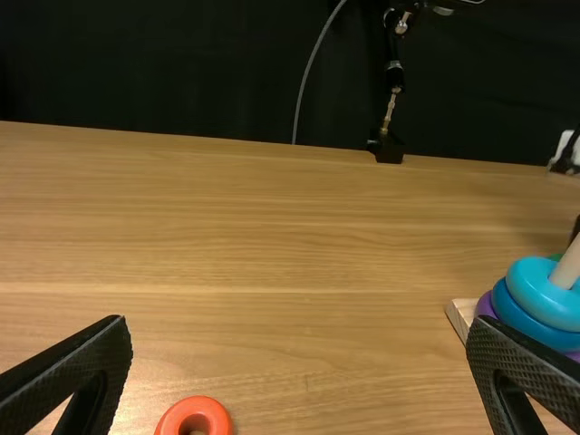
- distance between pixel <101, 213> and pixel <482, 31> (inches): 27.8
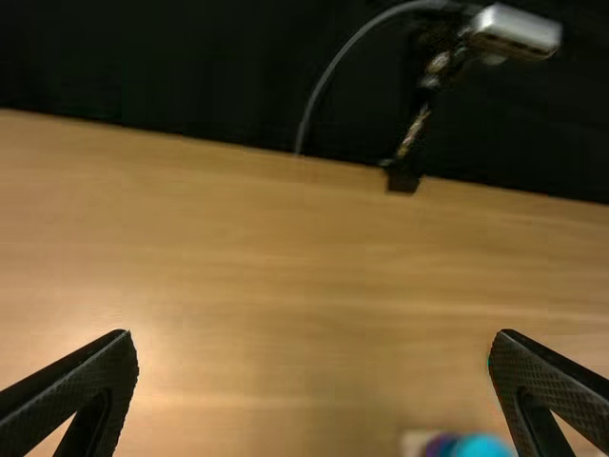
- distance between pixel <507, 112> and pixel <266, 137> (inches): 16.3
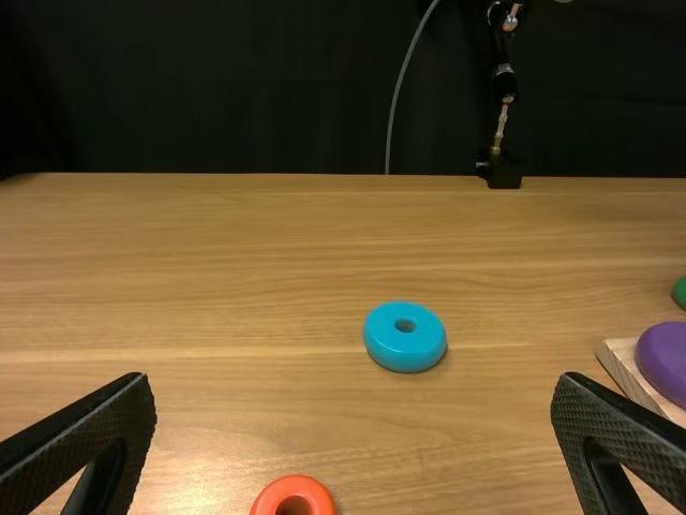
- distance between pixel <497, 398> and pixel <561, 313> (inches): 4.9
